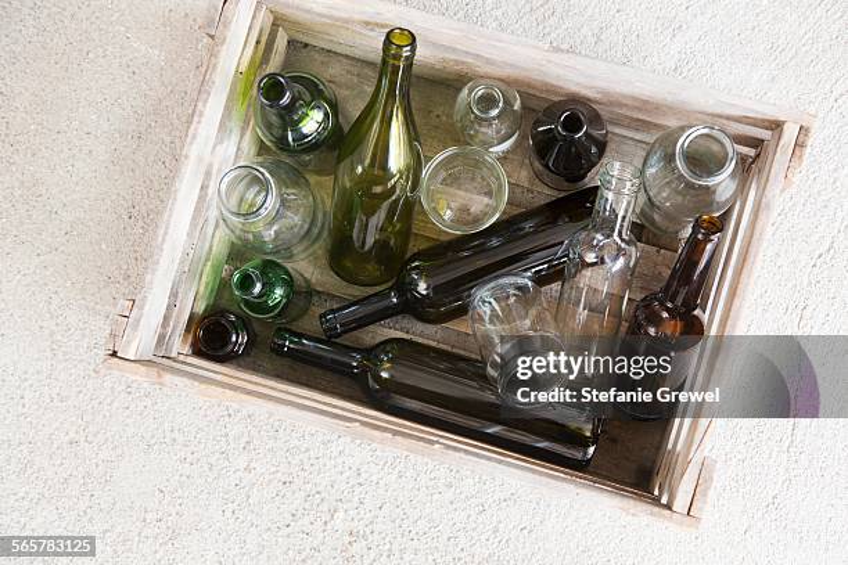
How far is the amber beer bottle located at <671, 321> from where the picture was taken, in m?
The z-distance from the camera to the amber beer bottle located at <671, 321> is 0.89 m.

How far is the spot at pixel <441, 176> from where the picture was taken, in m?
The z-distance from the camera to the spot at pixel <441, 176> is 0.97 m.

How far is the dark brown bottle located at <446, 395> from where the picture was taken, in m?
The z-distance from the camera to the dark brown bottle located at <446, 395> is 0.92 m.

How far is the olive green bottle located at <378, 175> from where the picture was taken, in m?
The z-distance from the camera to the olive green bottle located at <378, 175> is 0.93 m.

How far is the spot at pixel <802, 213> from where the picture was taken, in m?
The z-distance from the camera to the spot at pixel <802, 213> is 1.07 m.

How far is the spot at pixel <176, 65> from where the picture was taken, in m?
The z-distance from the camera to the spot at pixel <176, 65> is 1.09 m.

